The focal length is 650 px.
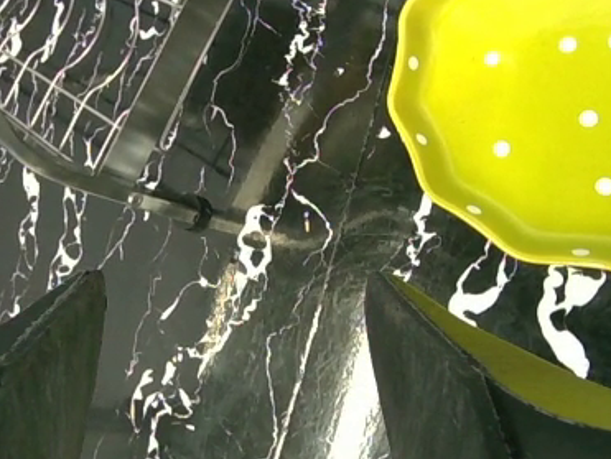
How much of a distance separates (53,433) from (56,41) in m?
0.47

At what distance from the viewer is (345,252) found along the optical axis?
0.35 m

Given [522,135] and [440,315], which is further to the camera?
[522,135]

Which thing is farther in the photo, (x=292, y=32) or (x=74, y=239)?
(x=74, y=239)

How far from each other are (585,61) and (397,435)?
24.0 centimetres

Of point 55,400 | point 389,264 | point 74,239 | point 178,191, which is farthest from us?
point 74,239

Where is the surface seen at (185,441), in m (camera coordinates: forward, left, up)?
(0.383, 0.072, -0.126)

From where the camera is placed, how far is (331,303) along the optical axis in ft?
1.16

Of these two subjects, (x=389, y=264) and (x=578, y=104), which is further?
(x=389, y=264)

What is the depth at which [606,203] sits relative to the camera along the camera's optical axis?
0.29m

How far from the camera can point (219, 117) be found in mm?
410

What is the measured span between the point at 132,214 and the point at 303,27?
16.8 centimetres

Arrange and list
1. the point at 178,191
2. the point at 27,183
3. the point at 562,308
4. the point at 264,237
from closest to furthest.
the point at 562,308 < the point at 264,237 < the point at 178,191 < the point at 27,183

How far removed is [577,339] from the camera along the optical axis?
0.971 ft

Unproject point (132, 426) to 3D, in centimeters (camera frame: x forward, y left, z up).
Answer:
(40.4, 11.0, -12.5)

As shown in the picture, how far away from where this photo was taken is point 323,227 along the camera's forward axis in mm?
363

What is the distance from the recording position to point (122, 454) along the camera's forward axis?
1.324ft

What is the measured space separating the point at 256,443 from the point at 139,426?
87 mm

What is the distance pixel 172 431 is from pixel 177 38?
23.1 centimetres

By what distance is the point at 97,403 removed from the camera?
0.42 metres

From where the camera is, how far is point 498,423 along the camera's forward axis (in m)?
0.08

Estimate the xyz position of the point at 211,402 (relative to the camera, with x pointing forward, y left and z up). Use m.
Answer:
(0.379, 0.056, -0.101)

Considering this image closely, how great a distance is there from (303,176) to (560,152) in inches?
5.39
